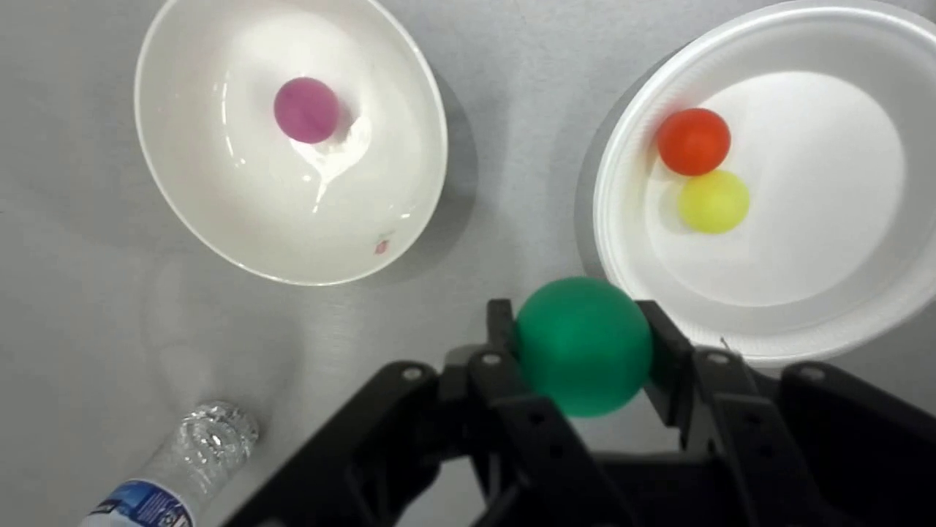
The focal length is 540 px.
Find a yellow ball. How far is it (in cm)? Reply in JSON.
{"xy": [715, 202], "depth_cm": 32.2}
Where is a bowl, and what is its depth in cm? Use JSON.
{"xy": [235, 220], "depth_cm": 34.0}
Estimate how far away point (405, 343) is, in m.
0.427
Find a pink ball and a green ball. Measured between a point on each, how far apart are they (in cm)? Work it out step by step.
Pink ball: pixel (308, 110), depth ≈ 32.2 cm
Green ball: pixel (583, 348), depth ≈ 14.0 cm
Difference in the image plane ≈ 17.1 cm
Depth difference = 32.2 - 14.0 = 18.2 cm
Straight-line distance = √(difference in the image plane² + depth difference²) = √(17.1² + 18.2²) = 25.0 cm
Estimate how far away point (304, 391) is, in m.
0.458
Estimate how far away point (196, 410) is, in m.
0.459
